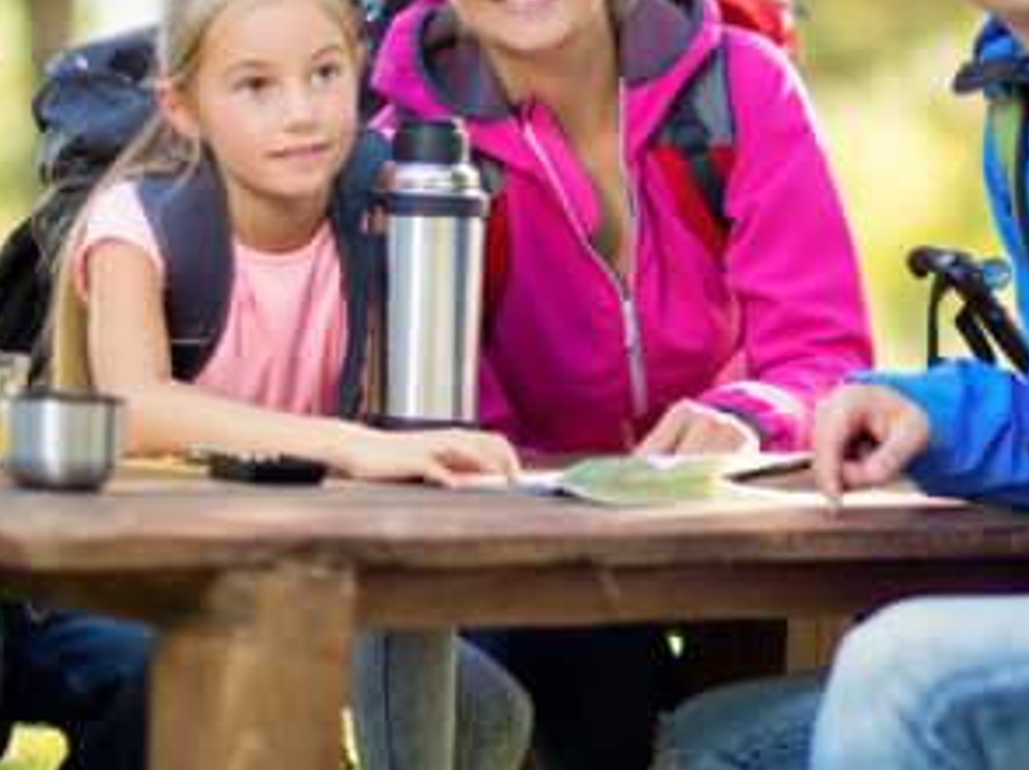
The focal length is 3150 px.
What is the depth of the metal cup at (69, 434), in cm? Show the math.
Endpoints: (3, 439), (122, 439)
True span ≈ 13.5 cm
Apparent span = 122 - 3 = 119 px
Distance from the camera = focal length · true span / apparent span = 3150 · 13.5 / 119 = 357.4 cm
